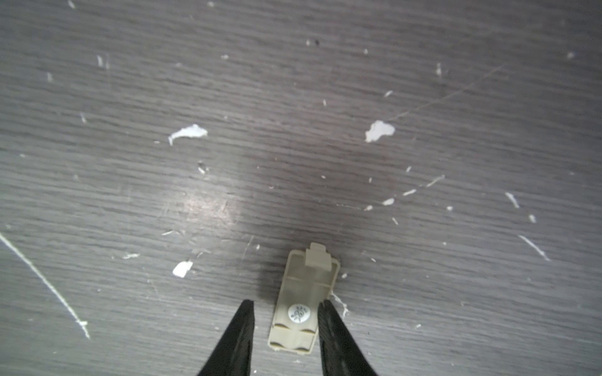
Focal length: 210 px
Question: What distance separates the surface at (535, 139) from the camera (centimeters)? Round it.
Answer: 8

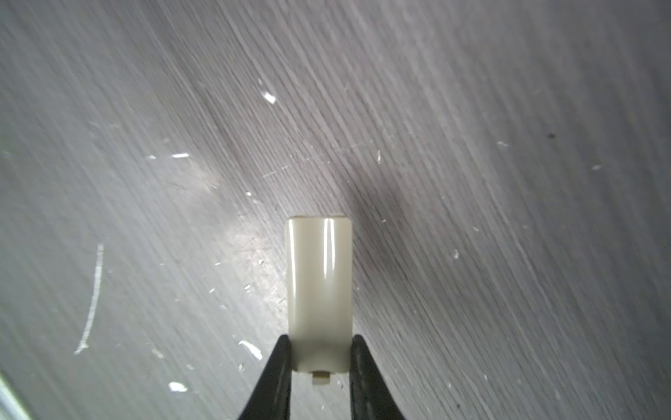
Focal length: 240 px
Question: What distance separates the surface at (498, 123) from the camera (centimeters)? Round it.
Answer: 11

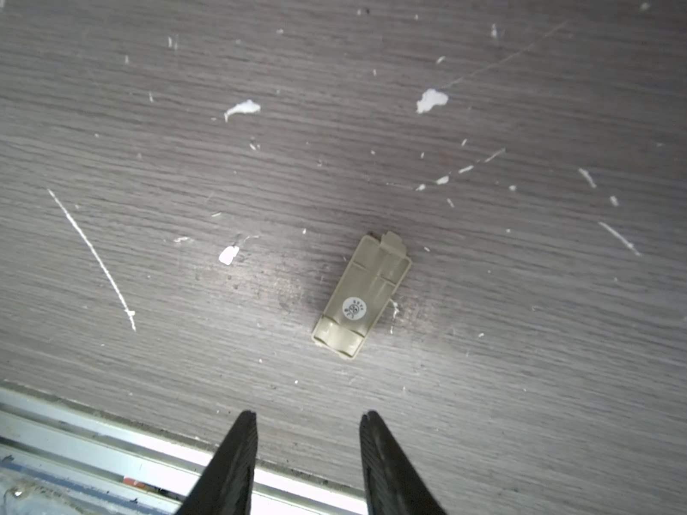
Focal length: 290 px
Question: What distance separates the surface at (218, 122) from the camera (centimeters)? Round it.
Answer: 12

